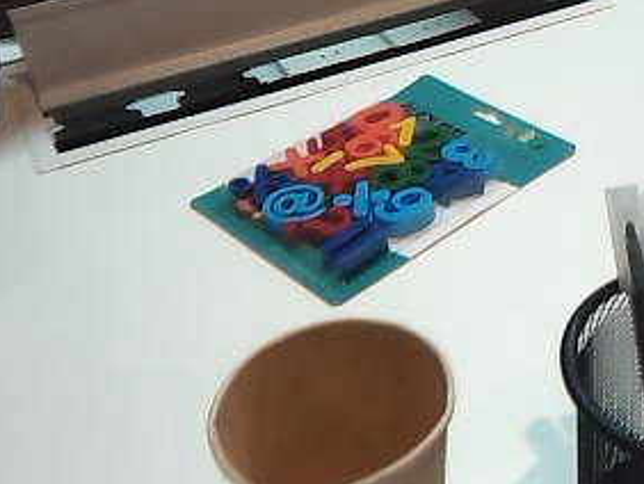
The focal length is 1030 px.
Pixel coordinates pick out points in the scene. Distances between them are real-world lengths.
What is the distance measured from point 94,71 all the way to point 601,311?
469 millimetres

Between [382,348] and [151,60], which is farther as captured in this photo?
[151,60]

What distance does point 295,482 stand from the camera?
377 mm

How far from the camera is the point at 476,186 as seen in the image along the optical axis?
55.0 cm

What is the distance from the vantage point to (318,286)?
0.511 metres

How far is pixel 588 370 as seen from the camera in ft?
1.063

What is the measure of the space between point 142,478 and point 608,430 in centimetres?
21.3

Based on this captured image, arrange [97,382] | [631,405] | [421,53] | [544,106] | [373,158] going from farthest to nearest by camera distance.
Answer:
[421,53] > [544,106] > [373,158] > [97,382] > [631,405]

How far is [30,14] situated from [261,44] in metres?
0.145

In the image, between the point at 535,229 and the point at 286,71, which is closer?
the point at 535,229

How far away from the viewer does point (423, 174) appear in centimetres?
55.4

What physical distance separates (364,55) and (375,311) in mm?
258

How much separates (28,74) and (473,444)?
446 millimetres

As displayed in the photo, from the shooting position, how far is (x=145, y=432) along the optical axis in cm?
45.6

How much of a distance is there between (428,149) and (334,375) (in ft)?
0.781

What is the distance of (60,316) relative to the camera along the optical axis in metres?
0.526

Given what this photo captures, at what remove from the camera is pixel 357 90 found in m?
0.660

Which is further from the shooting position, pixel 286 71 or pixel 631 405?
pixel 286 71

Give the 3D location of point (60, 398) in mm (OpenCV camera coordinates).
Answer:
(-112, 68, 481)

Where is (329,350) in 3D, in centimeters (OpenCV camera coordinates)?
(0.3, 3.7, 35.6)

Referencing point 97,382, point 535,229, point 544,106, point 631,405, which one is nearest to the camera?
point 631,405

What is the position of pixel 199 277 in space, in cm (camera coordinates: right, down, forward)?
(-5.9, 1.7, 53.2)

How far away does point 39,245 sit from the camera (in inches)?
22.61
